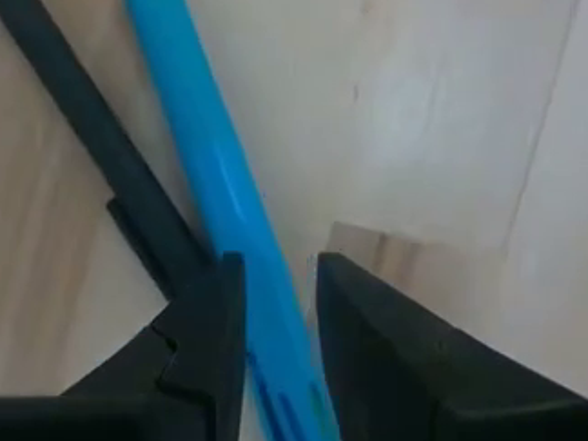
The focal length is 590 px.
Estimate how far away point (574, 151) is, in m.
0.14
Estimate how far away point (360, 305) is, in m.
0.08
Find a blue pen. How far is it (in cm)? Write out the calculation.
Pixel: (293, 400)
Edge pixels: (203, 217), (260, 198)
Span in pixels = √((260 − 203)² + (217 − 198)²) = 60 px
Real span ≈ 1.3 cm
Depth = focal length × real span ÷ span in pixels = 590 × 1.3 ÷ 60 = 12.8 cm
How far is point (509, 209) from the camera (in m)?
0.14
